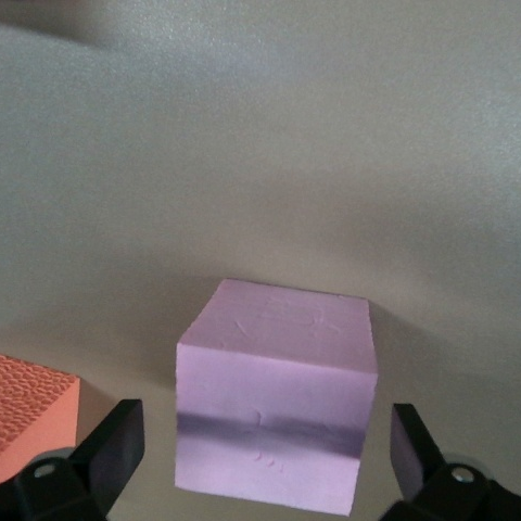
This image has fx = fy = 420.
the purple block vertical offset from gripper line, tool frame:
Up 3.3 cm.
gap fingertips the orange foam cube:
11.7 cm.
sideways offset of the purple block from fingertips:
Right 0.5 cm.
